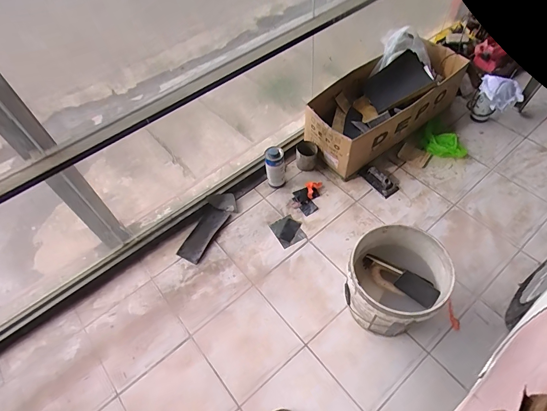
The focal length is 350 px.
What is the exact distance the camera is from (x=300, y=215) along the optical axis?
1632mm

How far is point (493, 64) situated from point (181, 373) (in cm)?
229.4

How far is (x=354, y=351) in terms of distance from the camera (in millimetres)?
1271

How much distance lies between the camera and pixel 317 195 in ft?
5.477

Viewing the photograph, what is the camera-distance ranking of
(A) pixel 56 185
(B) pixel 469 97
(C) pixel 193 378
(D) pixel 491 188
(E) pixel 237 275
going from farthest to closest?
1. (B) pixel 469 97
2. (D) pixel 491 188
3. (E) pixel 237 275
4. (C) pixel 193 378
5. (A) pixel 56 185

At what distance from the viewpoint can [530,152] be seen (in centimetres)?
177.1

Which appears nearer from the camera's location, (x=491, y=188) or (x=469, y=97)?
(x=491, y=188)

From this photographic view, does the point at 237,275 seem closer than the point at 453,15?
Yes

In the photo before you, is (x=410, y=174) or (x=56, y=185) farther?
(x=410, y=174)

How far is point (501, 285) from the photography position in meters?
1.355

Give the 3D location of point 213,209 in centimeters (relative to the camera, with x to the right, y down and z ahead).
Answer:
(-28.8, 1.7, 167.6)

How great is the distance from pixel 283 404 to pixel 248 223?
29.44 inches

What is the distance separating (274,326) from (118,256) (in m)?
0.749

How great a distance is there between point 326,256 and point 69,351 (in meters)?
1.088

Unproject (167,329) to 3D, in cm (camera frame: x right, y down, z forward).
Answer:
(-41.7, 48.9, 138.0)

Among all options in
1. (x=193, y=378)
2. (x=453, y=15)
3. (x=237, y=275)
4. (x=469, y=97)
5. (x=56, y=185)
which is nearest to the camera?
(x=56, y=185)

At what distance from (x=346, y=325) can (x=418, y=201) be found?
69.1 centimetres

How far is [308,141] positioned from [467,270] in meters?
0.905

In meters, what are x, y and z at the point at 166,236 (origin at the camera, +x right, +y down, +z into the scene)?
(-0.492, 0.143, 1.613)

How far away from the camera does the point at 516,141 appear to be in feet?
5.919

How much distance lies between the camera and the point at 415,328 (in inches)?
50.61

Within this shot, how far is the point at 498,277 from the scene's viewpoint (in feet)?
4.510

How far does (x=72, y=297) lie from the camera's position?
1.493 m
